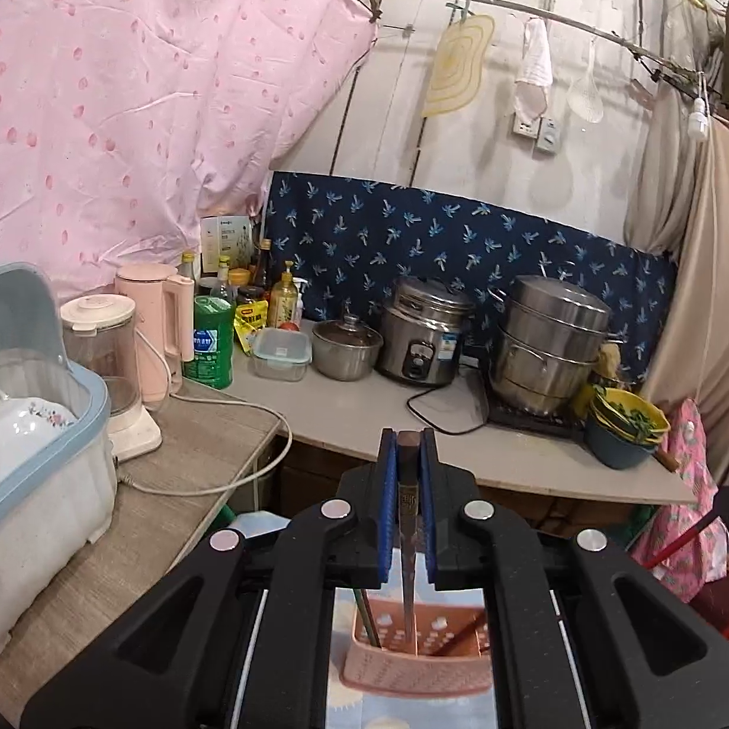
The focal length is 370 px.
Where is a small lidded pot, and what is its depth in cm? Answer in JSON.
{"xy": [346, 344], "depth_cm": 88.8}
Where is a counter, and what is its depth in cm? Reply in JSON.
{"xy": [384, 410], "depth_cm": 83.9}
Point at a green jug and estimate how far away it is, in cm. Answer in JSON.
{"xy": [210, 344], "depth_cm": 67.3}
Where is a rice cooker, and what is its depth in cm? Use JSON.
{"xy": [422, 333], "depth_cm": 92.0}
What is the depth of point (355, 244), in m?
1.153
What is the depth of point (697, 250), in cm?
89.2
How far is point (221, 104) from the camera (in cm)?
70.0
